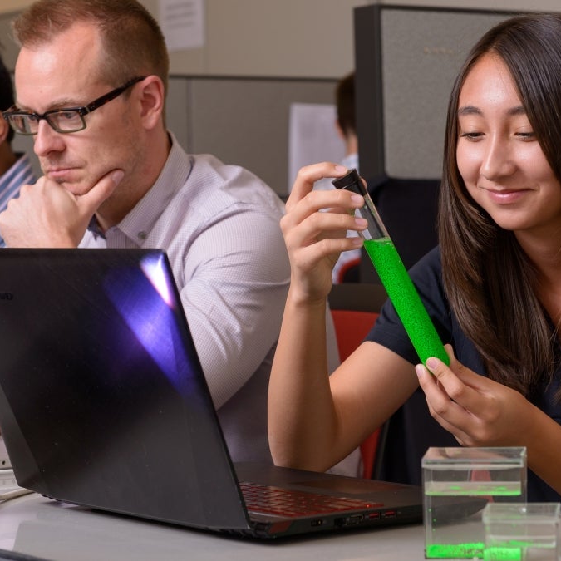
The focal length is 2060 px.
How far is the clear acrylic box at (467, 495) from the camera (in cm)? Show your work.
Edge pixels: (474, 447), (474, 558)
Actual span ≈ 8.9 cm
Apparent span = 558 − 447 = 111 px
Depth = focal length × actual span / apparent span = 2060 × 8.9 / 111 = 165.2 cm
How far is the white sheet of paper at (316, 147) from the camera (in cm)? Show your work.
Edge pixels: (290, 105), (290, 188)
Actual span ≈ 23.9 cm
Apparent span = 188 − 105 = 83 px
Depth = focal length × actual span / apparent span = 2060 × 23.9 / 83 = 593.2 cm
